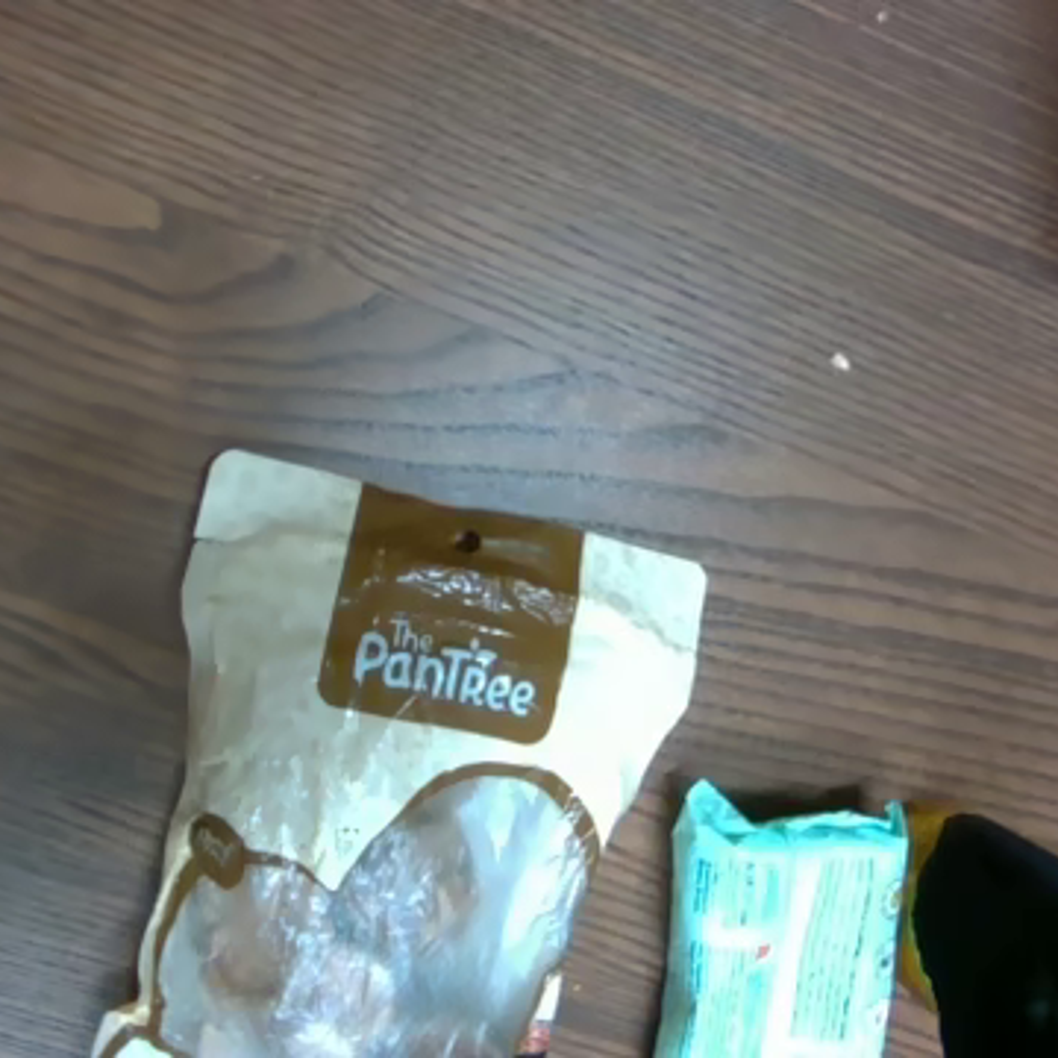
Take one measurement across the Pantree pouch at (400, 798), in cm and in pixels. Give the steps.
True size ≈ 12.8 cm
Opposite edges: (189, 758), (608, 838)
Size in the image = √((608 - 189)² + (838 - 758)²) = 427 px
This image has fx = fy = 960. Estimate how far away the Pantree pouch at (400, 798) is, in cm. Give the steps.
Depth = focal length × true size / size in the image = 960 × 12.8 / 427 = 28.8 cm
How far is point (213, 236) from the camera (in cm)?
28.3
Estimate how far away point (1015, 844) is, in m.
0.083
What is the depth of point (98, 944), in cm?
29.3
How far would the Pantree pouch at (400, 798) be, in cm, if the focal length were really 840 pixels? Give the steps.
Depth = focal length × true size / size in the image = 840 × 12.8 / 427 = 25.2 cm
